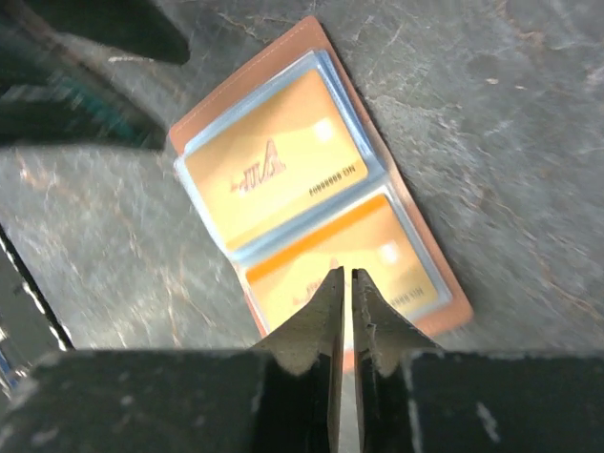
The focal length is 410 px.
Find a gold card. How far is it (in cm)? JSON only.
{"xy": [281, 161], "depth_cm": 19.4}
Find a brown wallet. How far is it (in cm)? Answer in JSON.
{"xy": [304, 38], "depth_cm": 19.8}
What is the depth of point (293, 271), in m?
0.201
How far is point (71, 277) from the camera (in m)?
0.268
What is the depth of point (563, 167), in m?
0.170
